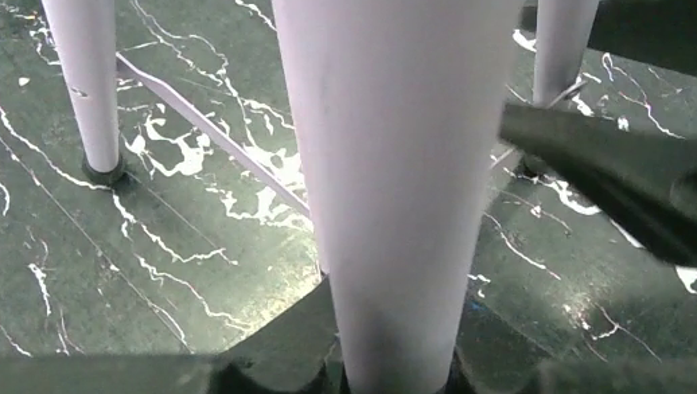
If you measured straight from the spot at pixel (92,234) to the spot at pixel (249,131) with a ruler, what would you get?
0.10m

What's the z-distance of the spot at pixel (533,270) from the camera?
0.31m

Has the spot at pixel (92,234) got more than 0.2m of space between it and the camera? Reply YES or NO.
YES

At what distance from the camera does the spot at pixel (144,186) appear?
0.32m

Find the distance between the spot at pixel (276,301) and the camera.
0.30m

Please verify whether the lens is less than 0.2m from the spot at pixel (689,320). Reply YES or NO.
NO

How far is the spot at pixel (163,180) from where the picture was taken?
0.32m

